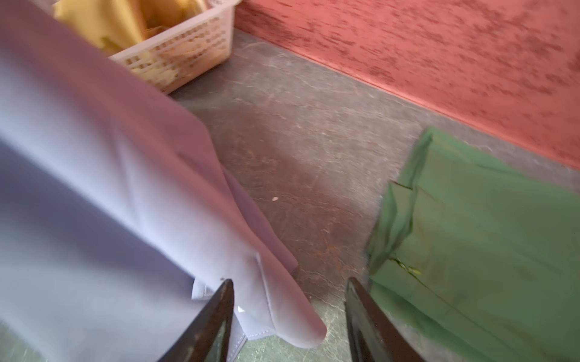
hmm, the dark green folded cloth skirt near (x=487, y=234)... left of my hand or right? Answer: right
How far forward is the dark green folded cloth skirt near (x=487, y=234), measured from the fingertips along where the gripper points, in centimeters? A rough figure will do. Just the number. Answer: 12
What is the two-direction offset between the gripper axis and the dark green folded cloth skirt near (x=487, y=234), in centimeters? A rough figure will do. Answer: right 23 / down 7
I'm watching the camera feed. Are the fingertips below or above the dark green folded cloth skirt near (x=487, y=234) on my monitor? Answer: below
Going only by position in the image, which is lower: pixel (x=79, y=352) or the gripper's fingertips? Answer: pixel (x=79, y=352)
